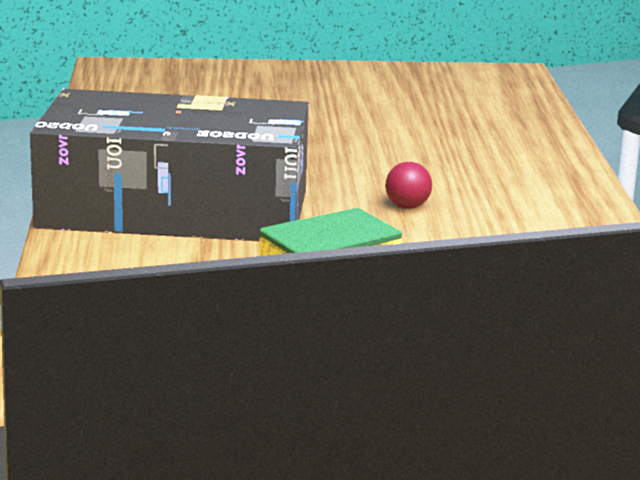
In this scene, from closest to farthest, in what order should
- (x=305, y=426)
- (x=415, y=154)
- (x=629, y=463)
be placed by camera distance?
(x=305, y=426)
(x=629, y=463)
(x=415, y=154)

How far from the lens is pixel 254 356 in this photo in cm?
72.2

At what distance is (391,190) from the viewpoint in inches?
53.56

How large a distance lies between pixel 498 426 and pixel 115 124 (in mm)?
602

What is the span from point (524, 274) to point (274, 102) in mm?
652

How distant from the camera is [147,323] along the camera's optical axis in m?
0.697

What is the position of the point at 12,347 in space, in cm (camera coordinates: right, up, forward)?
(-12.9, -4.5, 68.3)

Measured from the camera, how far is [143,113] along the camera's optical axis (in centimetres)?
133.0

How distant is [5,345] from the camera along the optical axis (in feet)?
2.236

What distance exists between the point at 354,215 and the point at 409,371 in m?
0.516

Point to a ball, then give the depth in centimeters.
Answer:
[408,185], 135.2 centimeters

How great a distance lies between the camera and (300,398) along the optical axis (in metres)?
0.741

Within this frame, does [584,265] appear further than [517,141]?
No

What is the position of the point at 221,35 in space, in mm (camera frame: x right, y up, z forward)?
(-247, 512, 4083)

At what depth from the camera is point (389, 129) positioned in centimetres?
156.8

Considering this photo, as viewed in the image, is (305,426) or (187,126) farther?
(187,126)

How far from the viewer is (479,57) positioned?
4.408 metres

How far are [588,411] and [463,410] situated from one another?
0.222 ft
